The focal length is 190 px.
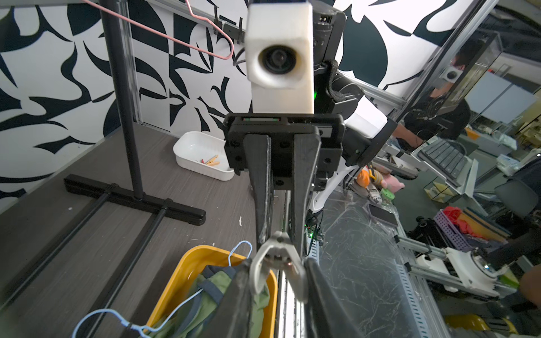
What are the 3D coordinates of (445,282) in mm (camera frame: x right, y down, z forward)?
(671, 448, 749)

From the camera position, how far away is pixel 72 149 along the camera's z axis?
59.7cm

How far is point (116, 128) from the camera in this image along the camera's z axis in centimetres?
74.4

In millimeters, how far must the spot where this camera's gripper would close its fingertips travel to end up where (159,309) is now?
434

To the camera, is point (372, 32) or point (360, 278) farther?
point (360, 278)

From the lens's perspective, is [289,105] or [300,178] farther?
[289,105]

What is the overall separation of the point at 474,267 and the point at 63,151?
151.5 cm

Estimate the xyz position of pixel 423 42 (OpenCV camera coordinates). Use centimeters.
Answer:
(46.9, -35.7, 60.0)

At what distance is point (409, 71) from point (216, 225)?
2.658ft

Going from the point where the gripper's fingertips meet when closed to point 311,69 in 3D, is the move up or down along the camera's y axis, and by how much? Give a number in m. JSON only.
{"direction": "up", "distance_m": 0.097}

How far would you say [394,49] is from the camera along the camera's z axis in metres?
0.618

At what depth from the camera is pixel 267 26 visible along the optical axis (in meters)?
0.084

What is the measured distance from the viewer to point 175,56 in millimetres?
680

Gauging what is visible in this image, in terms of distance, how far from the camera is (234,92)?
745 millimetres

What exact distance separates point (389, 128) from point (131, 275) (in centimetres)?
67.0

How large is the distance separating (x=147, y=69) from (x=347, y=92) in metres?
0.779

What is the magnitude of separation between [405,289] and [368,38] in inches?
32.09

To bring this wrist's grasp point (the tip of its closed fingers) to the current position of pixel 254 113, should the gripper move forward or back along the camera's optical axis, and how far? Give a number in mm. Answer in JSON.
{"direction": "forward", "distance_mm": 61}

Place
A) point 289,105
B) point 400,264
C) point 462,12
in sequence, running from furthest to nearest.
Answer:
point 400,264
point 462,12
point 289,105

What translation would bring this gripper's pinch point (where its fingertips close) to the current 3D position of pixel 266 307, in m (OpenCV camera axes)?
(-0.021, 0.275, 0.360)

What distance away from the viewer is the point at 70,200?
1.689 ft

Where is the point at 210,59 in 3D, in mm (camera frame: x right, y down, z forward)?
(-234, -346, 680)

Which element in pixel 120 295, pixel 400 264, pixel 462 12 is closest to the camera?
pixel 120 295

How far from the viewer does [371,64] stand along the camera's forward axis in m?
0.649

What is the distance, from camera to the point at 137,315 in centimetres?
40.8

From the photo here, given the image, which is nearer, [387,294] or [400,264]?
[387,294]

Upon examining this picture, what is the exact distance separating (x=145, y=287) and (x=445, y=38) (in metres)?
1.062
